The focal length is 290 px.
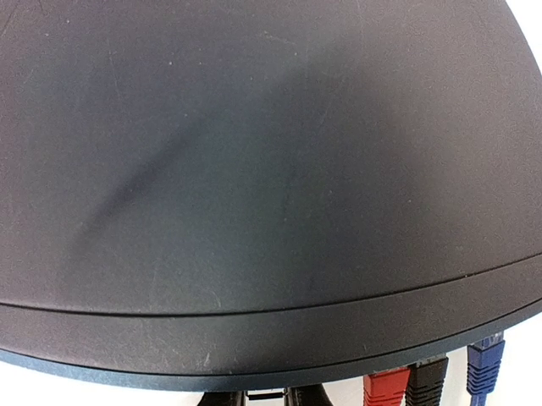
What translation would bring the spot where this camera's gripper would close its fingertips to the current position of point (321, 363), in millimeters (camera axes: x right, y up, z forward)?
(14, 15, -33)

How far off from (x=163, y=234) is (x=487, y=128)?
96 millimetres

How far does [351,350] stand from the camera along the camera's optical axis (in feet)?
0.200

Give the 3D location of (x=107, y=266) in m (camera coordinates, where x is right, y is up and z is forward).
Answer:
(-0.038, -0.015, 0.062)

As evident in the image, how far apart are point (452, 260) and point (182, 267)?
67 mm

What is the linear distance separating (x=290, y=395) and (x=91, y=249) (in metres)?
0.062

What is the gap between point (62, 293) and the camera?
0.198 feet

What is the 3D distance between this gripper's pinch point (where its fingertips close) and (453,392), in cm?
9.9

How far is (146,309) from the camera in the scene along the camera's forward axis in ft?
0.199

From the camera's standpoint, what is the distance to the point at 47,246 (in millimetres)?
62

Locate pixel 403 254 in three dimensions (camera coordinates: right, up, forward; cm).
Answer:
(3.3, -1.2, 6.4)

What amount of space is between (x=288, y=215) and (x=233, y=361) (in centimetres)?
3.6

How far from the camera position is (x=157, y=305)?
61 millimetres

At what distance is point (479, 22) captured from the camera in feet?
0.247

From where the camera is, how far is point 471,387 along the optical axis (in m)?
0.074

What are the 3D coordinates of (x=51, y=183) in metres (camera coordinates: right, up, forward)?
(-0.058, 0.006, 0.064)

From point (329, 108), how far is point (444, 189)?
0.120 feet

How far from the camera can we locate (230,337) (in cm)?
6.0

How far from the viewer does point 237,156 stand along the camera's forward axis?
2.57 inches

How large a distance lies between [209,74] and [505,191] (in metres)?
0.091

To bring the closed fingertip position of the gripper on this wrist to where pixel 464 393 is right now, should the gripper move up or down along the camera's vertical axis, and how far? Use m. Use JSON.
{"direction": "down", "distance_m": 0.042}

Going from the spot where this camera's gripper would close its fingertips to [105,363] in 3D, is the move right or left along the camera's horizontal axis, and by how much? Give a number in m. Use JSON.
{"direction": "left", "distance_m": 0.040}
